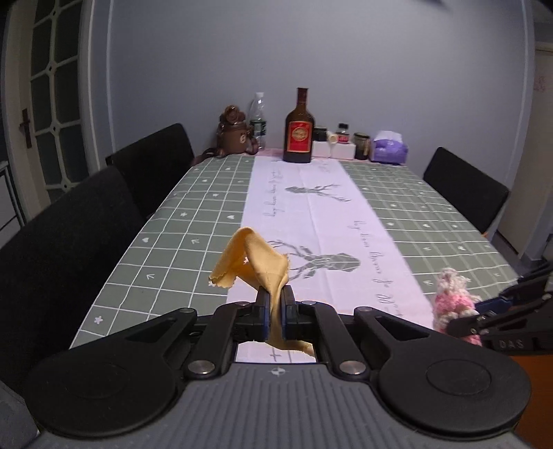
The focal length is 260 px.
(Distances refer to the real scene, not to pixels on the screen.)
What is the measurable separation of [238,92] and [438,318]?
0.934 meters

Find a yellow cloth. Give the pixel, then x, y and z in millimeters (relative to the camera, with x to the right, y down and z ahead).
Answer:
(257, 264), at (-12, 19, 149)

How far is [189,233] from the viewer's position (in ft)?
1.490

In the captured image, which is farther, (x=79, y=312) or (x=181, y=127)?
(x=181, y=127)

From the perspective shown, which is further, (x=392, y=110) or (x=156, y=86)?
(x=392, y=110)

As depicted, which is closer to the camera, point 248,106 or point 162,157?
point 162,157

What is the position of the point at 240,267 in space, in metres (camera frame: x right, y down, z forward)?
(-0.023, 0.023, 0.158)

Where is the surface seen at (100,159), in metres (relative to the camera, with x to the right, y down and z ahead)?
(-0.819, -0.331, 0.955)

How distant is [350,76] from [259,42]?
1.190 ft

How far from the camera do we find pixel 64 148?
100.4 centimetres

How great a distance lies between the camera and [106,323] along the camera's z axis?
267mm

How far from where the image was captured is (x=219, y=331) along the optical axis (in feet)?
0.264

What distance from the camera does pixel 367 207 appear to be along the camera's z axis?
58.5cm

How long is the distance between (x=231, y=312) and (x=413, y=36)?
1.168 metres

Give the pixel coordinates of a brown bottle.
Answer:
[298, 133]

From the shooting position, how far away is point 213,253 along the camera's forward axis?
0.413 metres

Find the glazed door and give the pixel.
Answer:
(48, 103)

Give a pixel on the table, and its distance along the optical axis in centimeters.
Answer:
[162, 221], 48.4 centimeters

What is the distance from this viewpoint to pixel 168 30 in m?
0.696

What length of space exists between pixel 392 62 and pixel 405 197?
587 millimetres

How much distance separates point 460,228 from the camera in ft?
1.738
